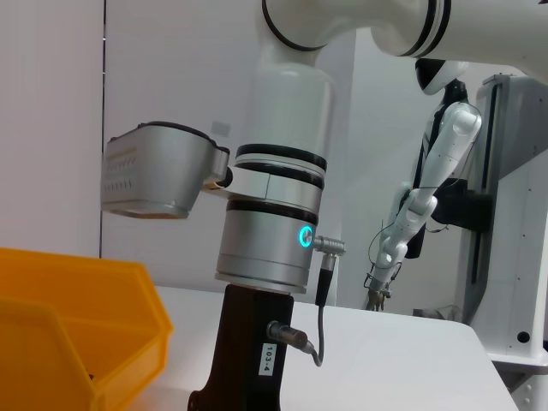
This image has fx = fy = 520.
**Question:** Checking: how far is pixel (252,41) from my camera right now, in m? Roughly is fine.
**Answer:** Its depth is about 0.8 meters.

**Question:** which one closer to camera, pixel (402,167) or pixel (521,128)?
**Answer:** That's pixel (521,128).

**Question:** what depth is pixel (435,177) at
In m, please. Roughly is fine.
**Answer:** Looks like 1.8 meters.

**Question:** What's the camera's distance to pixel (482,141), in m? Roughly is fine.
**Answer:** Maybe 1.9 meters.

**Question:** what depth is pixel (540,386) at
In m, please. Roughly is fine.
**Answer:** Pixel (540,386) sits about 1.8 meters away.

**Question:** 1.5 meters — is pixel (464,241) closer than that to the camera?
**Answer:** No.

**Question:** Pixel (252,41) from pixel (464,241), distance, in m? Roughly is fine.
**Answer:** Roughly 1.4 meters in a straight line.

